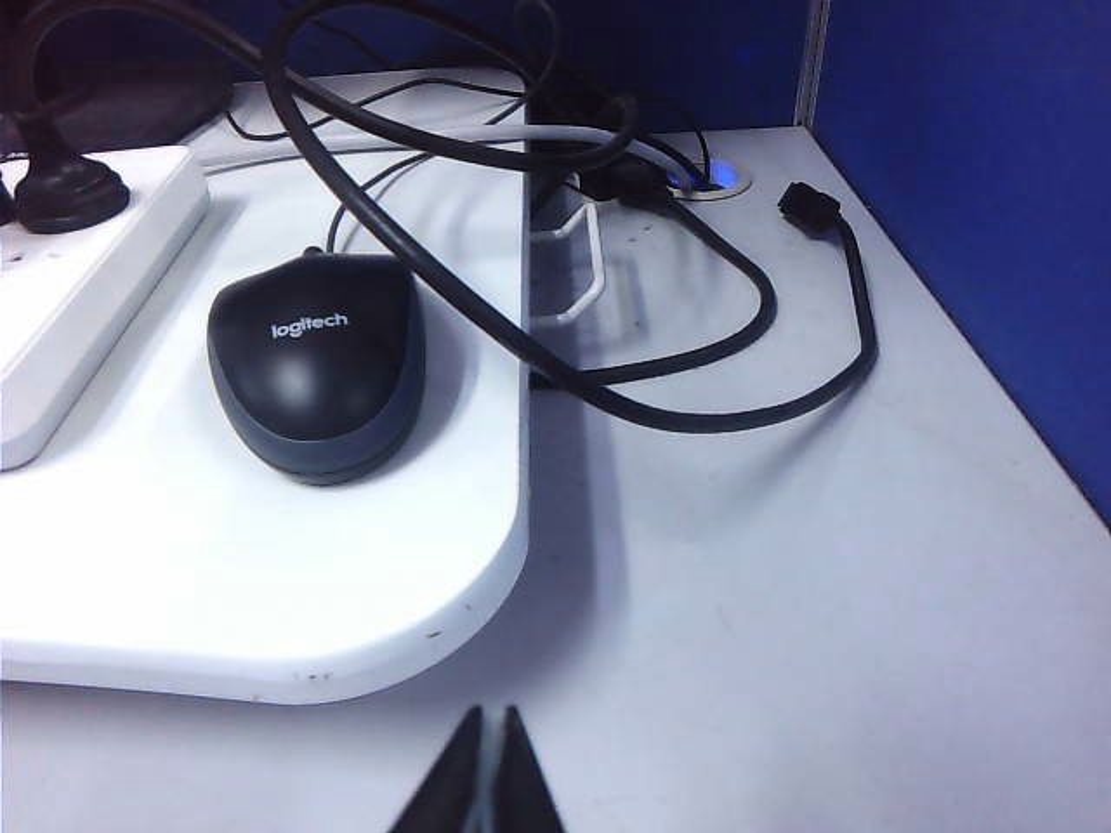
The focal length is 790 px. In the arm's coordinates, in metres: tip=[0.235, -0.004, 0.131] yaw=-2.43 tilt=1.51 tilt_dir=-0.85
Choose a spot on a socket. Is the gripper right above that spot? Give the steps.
Socket: pixel (78, 278)
Where the gripper would land: below the image
Offset right in the image ~ -0.154 m
Offset up in the image ~ 0.174 m
Image right, in the arm's axes = (cos(yaw), sin(yaw)) = (cos(-2.43), sin(-2.43)) = (-0.757, -0.653)
Image up, in the arm's axes = (-sin(yaw), cos(yaw)) = (0.653, -0.757)
Move = offset right * image right + offset up * image up = -0.154 * (-0.757, -0.653) + 0.174 * (0.653, -0.757) = (0.230, -0.031) m
Goal = tip + move = (0.235, -0.004) + (0.230, -0.031) = (0.465, -0.035) m
Distance to move = sqrt(0.230**2 + (-0.031)**2) = 0.232 m
Lined up (within 0.02 m)? 0.232 >= 0.02, so no
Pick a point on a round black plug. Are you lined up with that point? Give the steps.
Round black plug: pixel (66, 191)
Where the gripper would land: below the image
Offset right in the image ~ -0.175 m
Offset up in the image ~ 0.217 m
Image right, in the arm's axes = (cos(yaw), sin(yaw)) = (cos(-2.43), sin(-2.43)) = (-0.757, -0.653)
Image up, in the arm's axes = (-sin(yaw), cos(yaw)) = (0.653, -0.757)
Move = offset right * image right + offset up * image up = -0.175 * (-0.757, -0.653) + 0.217 * (0.653, -0.757) = (0.274, -0.050) m
Goal = tip + move = (0.235, -0.004) + (0.274, -0.050) = (0.509, -0.054) m
Distance to move = sqrt(0.274**2 + (-0.050)**2) = 0.279 m
Lined up (within 0.02 m)? 0.279 >= 0.02, so no
